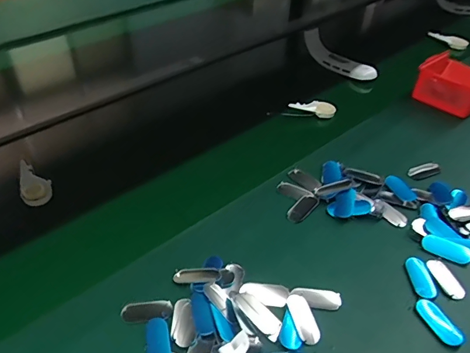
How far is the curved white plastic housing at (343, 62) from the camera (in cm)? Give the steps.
Edge pixels: (304, 32), (373, 80)
True span ≈ 19.6 cm
Span in pixels = √((373 - 304)² + (80 - 32)²) = 84 px
Focal length ≈ 410 px
Distance from the camera = focal length · true span / span in pixels = 410 · 19.6 / 84 = 95.7 cm
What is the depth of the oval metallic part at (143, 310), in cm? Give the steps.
Edge pixels: (120, 314), (173, 309)
True span ≈ 6.1 cm
Span in pixels = √((173 - 120)² + (314 - 309)²) = 53 px
Distance from the camera = focal length · true span / span in pixels = 410 · 6.1 / 53 = 47.2 cm
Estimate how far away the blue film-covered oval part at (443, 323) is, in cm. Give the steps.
Edge pixels: (417, 300), (460, 346)
True span ≈ 7.0 cm
Span in pixels = √((460 - 417)² + (346 - 300)²) = 63 px
Distance from the camera = focal length · true span / span in pixels = 410 · 7.0 / 63 = 45.6 cm
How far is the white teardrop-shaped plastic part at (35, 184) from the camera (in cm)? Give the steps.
Edge pixels: (29, 164), (29, 206)
True span ≈ 6.7 cm
Span in pixels = 206 - 164 = 42 px
Distance from the camera = focal length · true span / span in pixels = 410 · 6.7 / 42 = 65.4 cm
